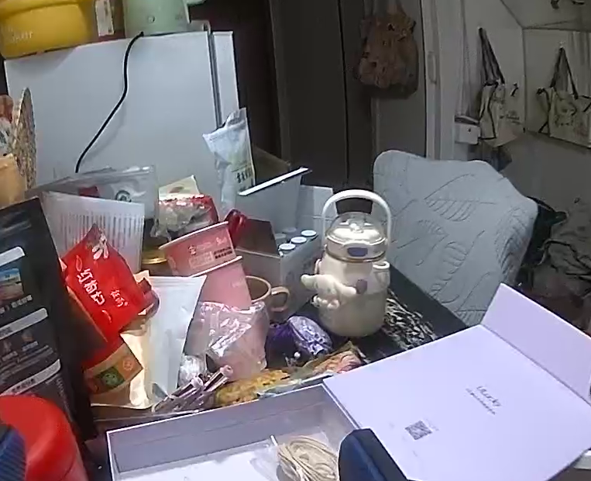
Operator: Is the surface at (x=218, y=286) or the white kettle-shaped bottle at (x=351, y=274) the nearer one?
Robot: The surface at (x=218, y=286).
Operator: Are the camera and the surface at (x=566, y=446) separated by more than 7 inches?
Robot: Yes.
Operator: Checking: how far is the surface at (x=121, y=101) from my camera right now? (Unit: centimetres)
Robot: 95.7 centimetres.
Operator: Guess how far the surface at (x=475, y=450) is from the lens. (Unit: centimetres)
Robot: 36.4 centimetres.
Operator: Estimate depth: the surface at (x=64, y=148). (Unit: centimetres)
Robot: 93.8 centimetres.
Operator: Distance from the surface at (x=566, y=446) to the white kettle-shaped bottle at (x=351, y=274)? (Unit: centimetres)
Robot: 34.6 centimetres.
